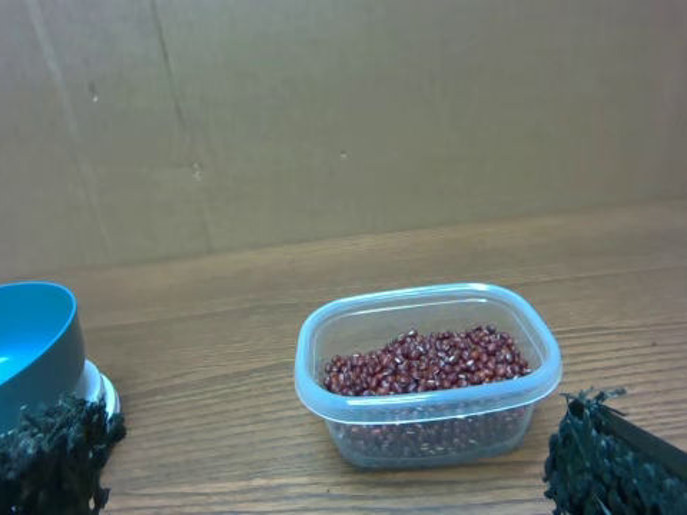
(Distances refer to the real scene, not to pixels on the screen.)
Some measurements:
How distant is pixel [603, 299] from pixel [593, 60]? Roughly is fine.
roughly 31 centimeters
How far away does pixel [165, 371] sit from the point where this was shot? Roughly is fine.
roughly 41 centimeters
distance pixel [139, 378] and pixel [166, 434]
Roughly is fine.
roughly 9 centimeters
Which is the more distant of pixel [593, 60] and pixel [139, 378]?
pixel [593, 60]
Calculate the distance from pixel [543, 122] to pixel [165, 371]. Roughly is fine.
roughly 52 centimeters
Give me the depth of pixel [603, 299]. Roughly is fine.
roughly 43 centimeters
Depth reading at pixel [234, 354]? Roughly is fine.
roughly 43 centimeters
